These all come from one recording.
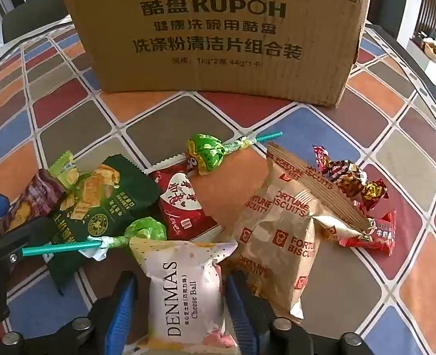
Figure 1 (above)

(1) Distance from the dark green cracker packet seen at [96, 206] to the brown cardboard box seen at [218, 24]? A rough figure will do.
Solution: roughly 6 in
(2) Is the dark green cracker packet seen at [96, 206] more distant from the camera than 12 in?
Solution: no
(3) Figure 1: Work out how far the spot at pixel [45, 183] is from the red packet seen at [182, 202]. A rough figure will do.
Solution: Estimated: 4 in.
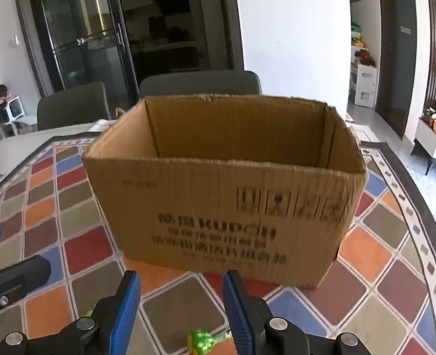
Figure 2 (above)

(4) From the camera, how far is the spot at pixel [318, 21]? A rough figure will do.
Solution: Approximately 41 in.
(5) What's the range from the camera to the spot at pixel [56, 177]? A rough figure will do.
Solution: Maybe 18 in.
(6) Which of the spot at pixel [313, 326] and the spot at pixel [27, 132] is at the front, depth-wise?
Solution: The spot at pixel [313, 326] is closest.
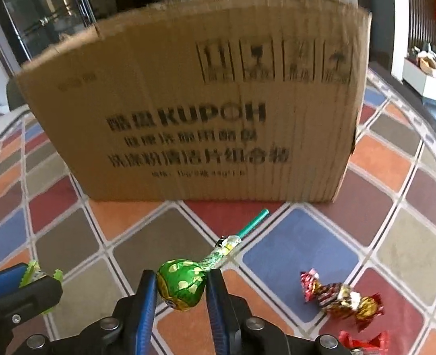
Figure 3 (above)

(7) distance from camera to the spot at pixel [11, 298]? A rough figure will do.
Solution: It's roughly 3 in from the lens.
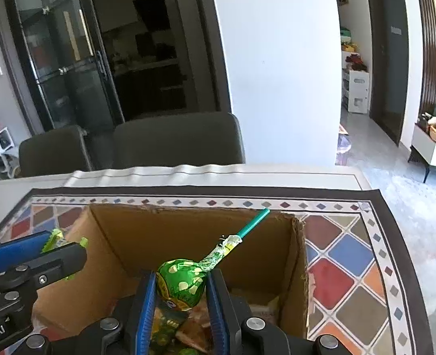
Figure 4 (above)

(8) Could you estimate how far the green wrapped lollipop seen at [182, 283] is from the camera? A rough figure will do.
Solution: 4 in.
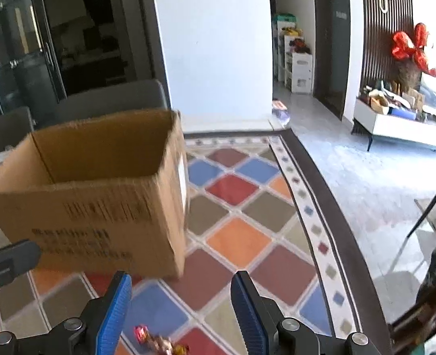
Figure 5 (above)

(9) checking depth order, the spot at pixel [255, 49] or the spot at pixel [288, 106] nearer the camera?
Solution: The nearer one is the spot at pixel [255, 49].
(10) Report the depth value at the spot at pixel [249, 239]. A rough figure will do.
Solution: It's 13 in away.
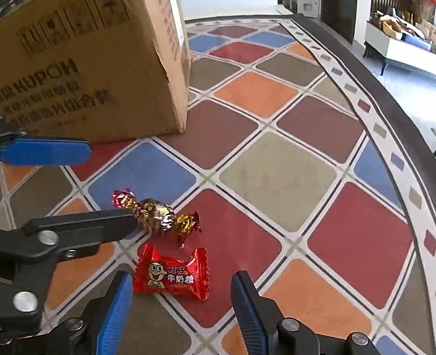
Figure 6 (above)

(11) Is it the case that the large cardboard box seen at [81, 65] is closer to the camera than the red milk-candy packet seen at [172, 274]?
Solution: no
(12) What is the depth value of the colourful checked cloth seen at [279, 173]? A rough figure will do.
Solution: Its depth is about 7 in.
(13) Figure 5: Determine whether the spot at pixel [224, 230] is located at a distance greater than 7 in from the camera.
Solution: yes
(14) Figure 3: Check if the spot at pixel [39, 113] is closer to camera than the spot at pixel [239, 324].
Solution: no
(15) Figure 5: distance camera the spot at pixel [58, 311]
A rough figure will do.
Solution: About 9 in.
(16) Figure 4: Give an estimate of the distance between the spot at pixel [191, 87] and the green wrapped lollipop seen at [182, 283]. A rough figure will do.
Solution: Roughly 61 in in a straight line.
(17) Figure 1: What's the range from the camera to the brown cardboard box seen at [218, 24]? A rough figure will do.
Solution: 6 in.
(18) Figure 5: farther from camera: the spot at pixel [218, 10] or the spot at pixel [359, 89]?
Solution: The spot at pixel [359, 89] is deeper.
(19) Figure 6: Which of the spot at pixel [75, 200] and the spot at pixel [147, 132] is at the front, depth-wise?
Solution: The spot at pixel [75, 200], it seems.
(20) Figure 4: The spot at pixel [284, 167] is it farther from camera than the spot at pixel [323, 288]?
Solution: yes
